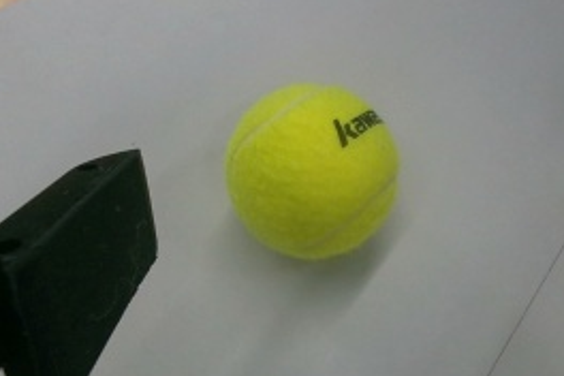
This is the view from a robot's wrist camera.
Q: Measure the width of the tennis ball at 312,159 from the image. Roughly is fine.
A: 6cm.
